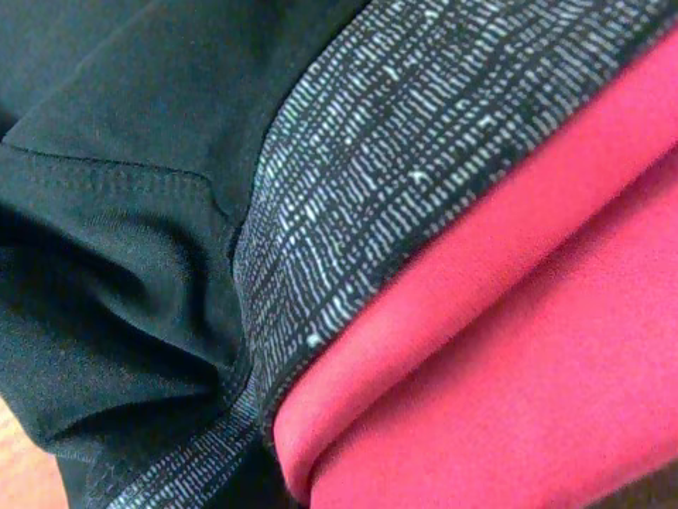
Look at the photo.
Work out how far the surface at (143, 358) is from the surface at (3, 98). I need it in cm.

13.1

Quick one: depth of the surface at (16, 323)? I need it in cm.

14.0

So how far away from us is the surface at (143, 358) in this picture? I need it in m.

0.135

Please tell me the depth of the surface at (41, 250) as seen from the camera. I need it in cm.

15.7

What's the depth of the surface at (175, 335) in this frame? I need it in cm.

13.3

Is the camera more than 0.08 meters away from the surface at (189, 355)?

Yes.

